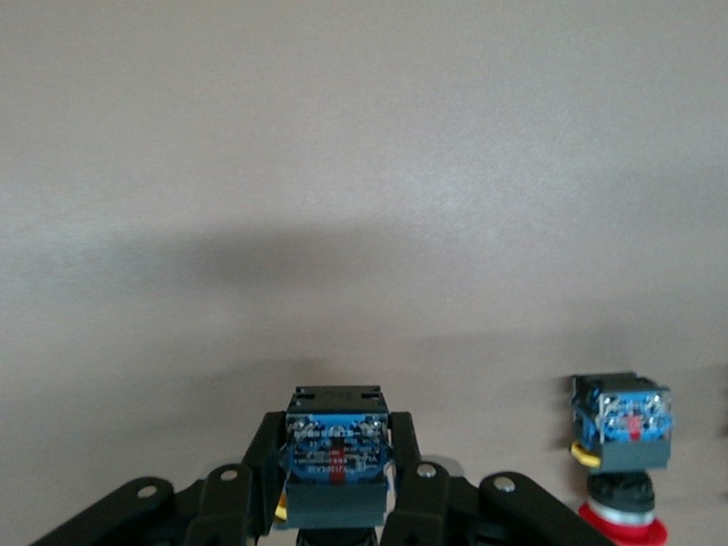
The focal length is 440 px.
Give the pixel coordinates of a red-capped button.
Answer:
(623,531)

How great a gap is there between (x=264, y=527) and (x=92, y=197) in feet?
0.573

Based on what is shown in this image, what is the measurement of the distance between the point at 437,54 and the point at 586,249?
0.388 ft

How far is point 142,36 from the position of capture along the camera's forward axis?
0.665 feet

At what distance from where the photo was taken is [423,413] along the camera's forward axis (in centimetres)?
22.6

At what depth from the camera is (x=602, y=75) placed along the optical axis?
0.673 ft

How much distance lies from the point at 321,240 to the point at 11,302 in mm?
159

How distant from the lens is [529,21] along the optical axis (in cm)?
20.2

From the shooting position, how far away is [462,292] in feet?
0.716

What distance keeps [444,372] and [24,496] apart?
230 millimetres

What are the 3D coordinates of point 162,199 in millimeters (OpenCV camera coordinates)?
(-99, -36, 212)

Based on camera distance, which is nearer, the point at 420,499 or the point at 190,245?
the point at 420,499

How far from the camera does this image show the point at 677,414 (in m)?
0.226

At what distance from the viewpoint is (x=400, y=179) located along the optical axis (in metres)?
0.211

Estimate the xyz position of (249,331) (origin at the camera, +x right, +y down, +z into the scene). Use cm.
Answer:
(-5.9, 2.8, 22.1)

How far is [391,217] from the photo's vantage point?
214 millimetres

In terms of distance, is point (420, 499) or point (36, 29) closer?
point (420, 499)
